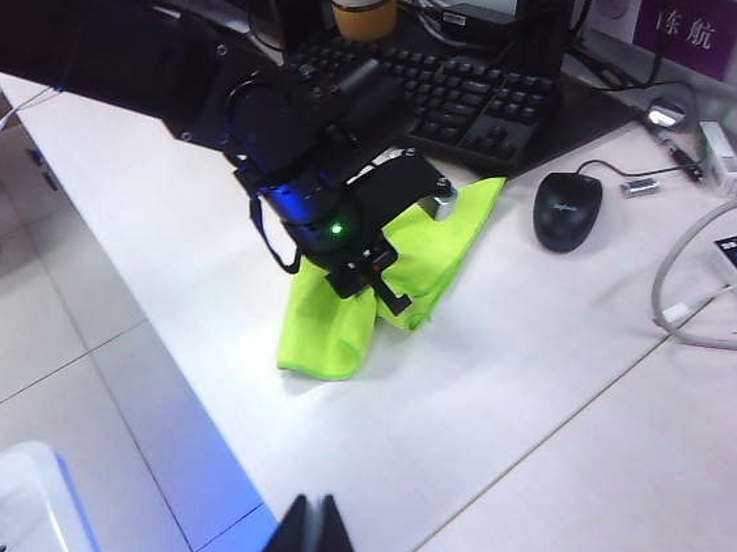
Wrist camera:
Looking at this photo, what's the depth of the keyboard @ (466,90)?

approximately 69.0 centimeters

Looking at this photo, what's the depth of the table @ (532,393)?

approximately 48.4 centimeters

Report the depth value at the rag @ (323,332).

approximately 51.2 centimeters

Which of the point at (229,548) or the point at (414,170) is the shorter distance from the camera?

the point at (414,170)

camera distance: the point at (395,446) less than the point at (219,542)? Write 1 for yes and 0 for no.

1

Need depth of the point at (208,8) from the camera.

approximately 100.9 centimeters

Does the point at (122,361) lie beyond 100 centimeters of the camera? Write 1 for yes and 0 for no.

1

